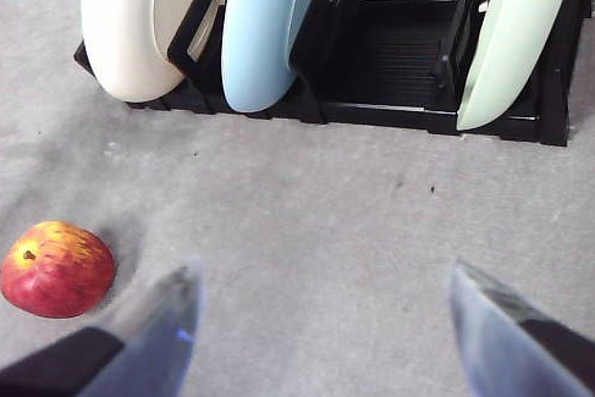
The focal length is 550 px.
what sideways move puts the gripper in line with the apple? 19 centimeters to the left
How much does the wrist need to advance for the fingertips to be even with the apple? Approximately 23 centimeters
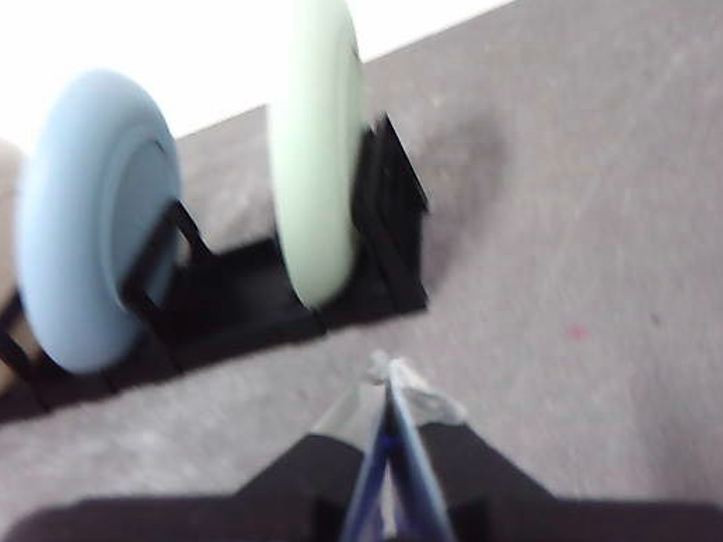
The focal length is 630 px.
what sideways move puts the gripper in line with the sage green plate at (314, 130)? 4 centimeters to the left
How much does the wrist need to advance for the fingertips to be even with the sage green plate at (314, 130)? Approximately 19 centimeters
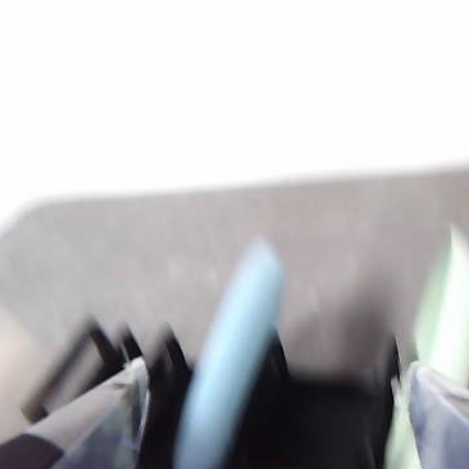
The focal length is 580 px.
How much does the wrist need to advance for the fingertips to be even with the rack at (295, 417)? Approximately 33 centimeters
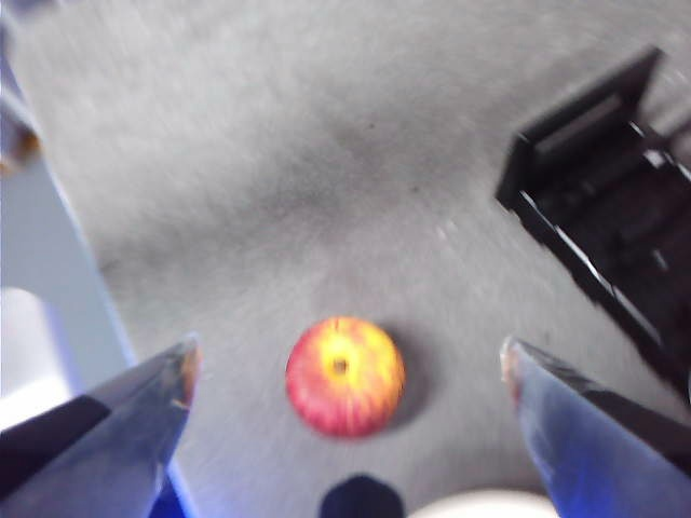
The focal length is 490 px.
How much does the wrist need to advance for the fingertips to be even with the rack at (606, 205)? Approximately 22 centimeters
